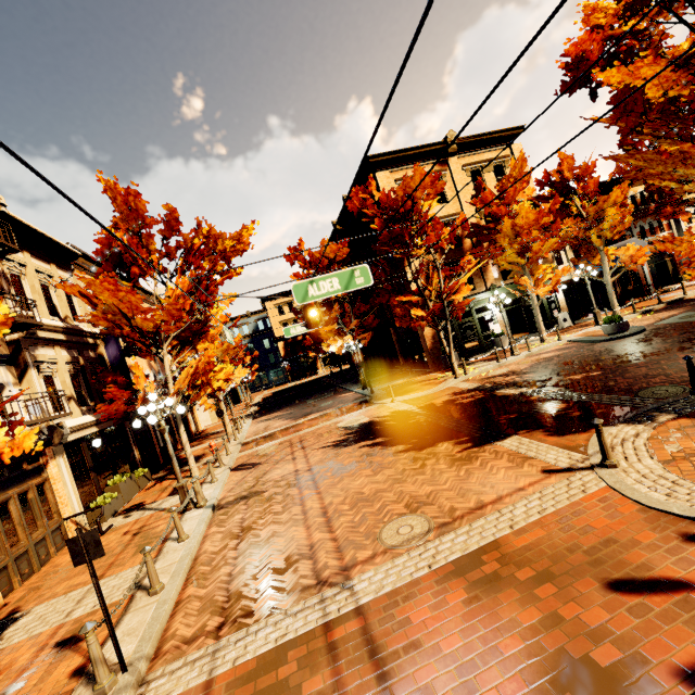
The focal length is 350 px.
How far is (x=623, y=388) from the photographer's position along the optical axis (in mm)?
9703

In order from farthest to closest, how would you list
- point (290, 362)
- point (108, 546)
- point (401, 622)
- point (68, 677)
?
point (290, 362) > point (108, 546) > point (68, 677) > point (401, 622)

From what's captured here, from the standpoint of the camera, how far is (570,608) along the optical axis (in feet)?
12.5

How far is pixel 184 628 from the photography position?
18.0ft

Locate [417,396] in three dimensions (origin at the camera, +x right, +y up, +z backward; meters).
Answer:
(3.38, -2.38, -16.75)

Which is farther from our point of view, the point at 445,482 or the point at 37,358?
the point at 37,358

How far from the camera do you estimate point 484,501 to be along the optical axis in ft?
20.9

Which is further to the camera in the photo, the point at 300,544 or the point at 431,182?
the point at 431,182

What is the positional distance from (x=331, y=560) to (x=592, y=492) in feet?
14.7

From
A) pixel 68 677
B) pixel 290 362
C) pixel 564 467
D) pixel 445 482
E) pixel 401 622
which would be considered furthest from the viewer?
pixel 290 362

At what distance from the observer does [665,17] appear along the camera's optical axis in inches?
285

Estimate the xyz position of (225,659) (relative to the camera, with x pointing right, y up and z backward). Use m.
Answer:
(-1.61, -4.12, -4.59)

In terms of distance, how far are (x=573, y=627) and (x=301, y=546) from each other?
4.65 meters

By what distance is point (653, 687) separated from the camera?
2.89m

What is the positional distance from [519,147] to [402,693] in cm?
2912

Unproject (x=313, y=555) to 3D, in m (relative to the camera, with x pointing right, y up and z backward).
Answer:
(-0.63, -3.80, -6.36)

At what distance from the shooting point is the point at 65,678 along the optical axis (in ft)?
16.5

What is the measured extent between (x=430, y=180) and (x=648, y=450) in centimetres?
1360

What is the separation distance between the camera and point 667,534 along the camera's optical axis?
14.3ft

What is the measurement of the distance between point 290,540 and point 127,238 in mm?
12130

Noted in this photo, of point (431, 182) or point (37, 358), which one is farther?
point (431, 182)

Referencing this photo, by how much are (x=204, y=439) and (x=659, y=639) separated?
25.0 meters

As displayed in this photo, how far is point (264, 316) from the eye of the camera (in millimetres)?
69500
